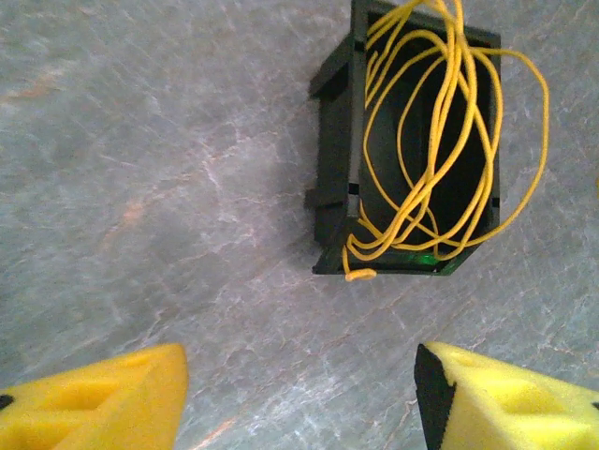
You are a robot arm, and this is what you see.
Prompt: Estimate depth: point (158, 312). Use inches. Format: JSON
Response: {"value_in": 10.2}

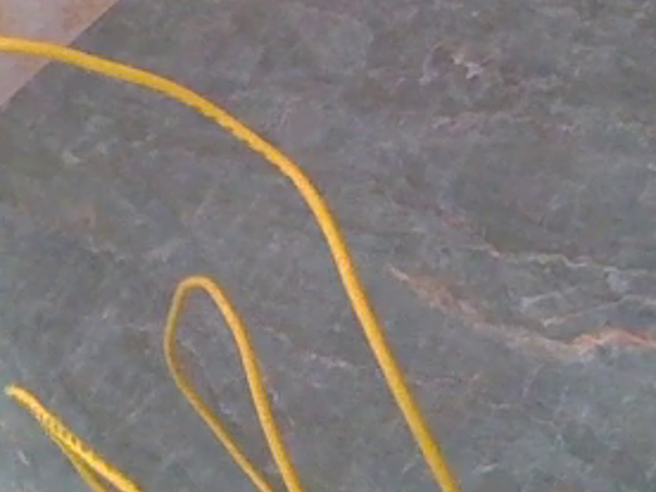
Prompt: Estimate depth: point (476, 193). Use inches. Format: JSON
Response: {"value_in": 17.1}

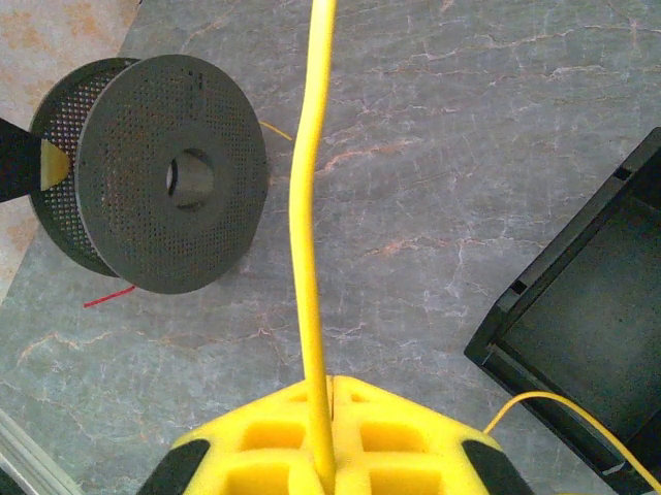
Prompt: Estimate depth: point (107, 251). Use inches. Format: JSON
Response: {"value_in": 11.6}

